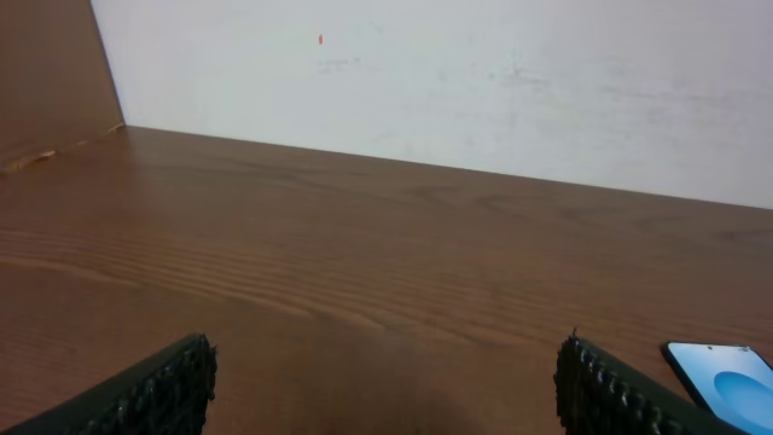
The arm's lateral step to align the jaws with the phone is 0.255 m to the right.
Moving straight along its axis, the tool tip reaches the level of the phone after 0.145 m.
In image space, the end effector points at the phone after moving down.
